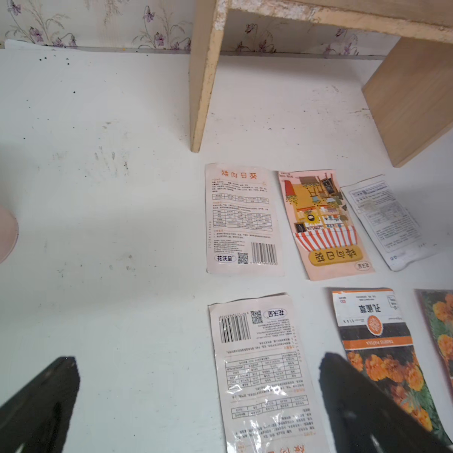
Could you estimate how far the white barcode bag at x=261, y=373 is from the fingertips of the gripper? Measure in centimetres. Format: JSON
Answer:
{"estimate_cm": 25.2}
